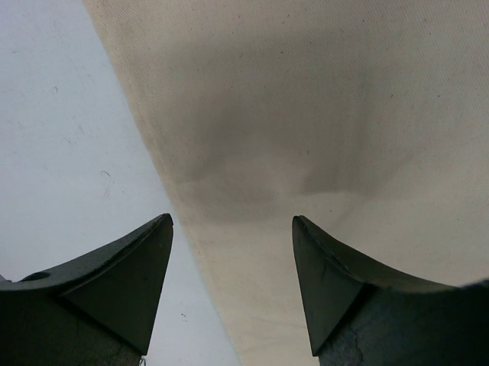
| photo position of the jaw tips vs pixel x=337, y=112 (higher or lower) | lower |
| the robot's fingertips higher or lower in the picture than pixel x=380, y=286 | higher |
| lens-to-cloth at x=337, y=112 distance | 13.1 centimetres |
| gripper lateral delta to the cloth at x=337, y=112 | right: 4.6 centimetres |
